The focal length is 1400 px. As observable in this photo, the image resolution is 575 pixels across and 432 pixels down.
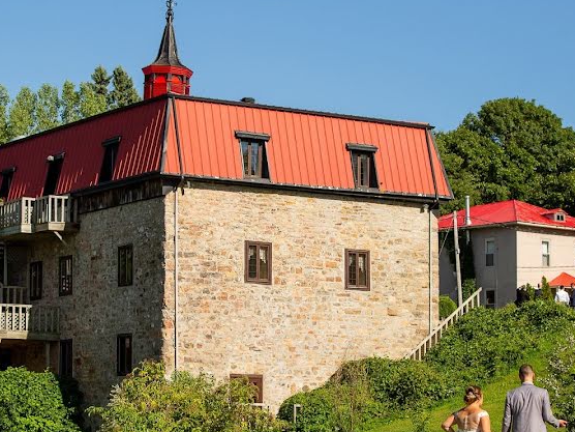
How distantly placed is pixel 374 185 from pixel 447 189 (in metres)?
2.89

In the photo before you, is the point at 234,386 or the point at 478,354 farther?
the point at 478,354

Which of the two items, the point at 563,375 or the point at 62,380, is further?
the point at 62,380

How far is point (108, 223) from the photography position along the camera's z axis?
41781 millimetres

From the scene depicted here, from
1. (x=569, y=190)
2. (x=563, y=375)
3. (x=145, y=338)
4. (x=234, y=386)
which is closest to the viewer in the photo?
(x=563, y=375)

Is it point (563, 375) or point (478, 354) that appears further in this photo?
point (478, 354)

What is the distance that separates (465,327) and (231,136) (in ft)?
32.1

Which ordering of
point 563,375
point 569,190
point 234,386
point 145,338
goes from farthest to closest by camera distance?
1. point 569,190
2. point 145,338
3. point 234,386
4. point 563,375

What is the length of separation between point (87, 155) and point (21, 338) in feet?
19.8

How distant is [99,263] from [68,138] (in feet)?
16.1

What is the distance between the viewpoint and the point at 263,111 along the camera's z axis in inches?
1634

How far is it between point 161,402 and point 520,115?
1972 inches

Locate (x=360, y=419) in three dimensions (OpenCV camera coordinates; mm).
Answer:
(1937, 5384, 36956)

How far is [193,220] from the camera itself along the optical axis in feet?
130

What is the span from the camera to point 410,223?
4344 cm

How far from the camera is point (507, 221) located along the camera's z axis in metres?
58.1

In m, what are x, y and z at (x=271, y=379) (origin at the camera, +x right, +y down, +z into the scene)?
(-0.46, 4.73, 40.30)

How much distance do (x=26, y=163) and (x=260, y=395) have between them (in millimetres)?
12331

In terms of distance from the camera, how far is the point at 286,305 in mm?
40886

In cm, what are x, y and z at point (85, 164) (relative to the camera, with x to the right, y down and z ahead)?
(-625, -160, 4310)

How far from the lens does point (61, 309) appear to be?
43.8m

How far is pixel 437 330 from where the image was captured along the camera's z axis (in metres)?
43.4

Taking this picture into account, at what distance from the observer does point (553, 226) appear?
59249 millimetres
